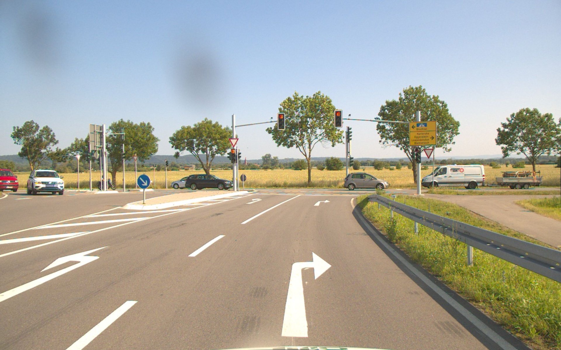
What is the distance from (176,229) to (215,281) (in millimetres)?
6605

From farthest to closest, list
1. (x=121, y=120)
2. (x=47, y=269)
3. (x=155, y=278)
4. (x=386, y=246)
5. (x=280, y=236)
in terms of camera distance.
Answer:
(x=121, y=120) > (x=280, y=236) > (x=386, y=246) > (x=47, y=269) > (x=155, y=278)

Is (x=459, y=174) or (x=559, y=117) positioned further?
(x=559, y=117)

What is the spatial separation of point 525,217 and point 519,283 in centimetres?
1891

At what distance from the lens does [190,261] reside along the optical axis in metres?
8.18

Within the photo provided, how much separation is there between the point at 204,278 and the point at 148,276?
2.91ft

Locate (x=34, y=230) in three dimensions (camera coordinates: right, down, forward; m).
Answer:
(-6.54, 1.45, 12.32)

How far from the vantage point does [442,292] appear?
20.6ft

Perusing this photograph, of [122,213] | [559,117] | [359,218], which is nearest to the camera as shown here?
[359,218]

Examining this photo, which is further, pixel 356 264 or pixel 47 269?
pixel 356 264

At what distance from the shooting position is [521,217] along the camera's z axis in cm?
2327

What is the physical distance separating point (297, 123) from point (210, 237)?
5209 cm

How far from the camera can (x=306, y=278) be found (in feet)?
23.2

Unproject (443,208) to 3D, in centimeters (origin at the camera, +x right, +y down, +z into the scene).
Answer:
(916, 197, 2719)

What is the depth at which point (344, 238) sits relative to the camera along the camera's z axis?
11.6 m

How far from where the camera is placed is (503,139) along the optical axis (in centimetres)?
6160

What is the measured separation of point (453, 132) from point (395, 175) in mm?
18356

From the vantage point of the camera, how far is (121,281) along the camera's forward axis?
646 centimetres

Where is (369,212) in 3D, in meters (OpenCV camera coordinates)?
(3.30, 1.50, 18.42)

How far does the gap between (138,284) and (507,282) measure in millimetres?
4873

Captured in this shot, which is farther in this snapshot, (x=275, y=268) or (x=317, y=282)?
(x=275, y=268)

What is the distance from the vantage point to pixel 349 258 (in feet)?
28.5

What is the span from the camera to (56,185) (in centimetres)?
3100
